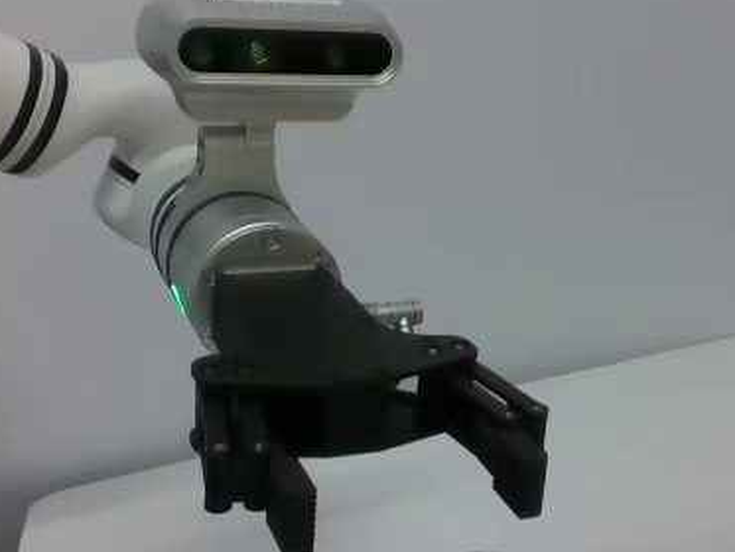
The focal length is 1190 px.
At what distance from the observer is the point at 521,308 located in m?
0.910

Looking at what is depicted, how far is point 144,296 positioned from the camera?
0.869 m

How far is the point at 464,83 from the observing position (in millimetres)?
878

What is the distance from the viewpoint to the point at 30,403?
34.00 inches

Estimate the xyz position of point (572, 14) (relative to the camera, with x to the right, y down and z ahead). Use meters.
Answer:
(0.152, -0.194, 0.879)

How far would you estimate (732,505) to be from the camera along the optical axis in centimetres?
61.0

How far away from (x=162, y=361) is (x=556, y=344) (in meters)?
0.298

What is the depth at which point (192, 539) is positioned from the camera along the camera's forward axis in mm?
696

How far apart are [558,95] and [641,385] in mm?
224

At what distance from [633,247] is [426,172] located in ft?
0.567

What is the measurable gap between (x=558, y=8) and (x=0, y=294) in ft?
1.470

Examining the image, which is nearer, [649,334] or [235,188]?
[235,188]

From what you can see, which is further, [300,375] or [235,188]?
[235,188]

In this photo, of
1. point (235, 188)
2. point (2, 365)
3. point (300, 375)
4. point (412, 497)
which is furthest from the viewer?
point (2, 365)

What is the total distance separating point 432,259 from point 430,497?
247 mm

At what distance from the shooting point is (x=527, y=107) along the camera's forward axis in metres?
0.885

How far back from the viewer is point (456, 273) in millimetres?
900

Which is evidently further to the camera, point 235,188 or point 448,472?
point 448,472

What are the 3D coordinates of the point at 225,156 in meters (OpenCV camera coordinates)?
(-0.056, -0.047, 0.477)

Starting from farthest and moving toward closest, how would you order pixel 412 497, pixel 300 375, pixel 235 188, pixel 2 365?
pixel 2 365
pixel 412 497
pixel 235 188
pixel 300 375

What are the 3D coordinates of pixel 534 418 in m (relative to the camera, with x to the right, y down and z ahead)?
(0.054, 0.047, 0.386)

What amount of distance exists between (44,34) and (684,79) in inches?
18.30

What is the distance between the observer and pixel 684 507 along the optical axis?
0.618m
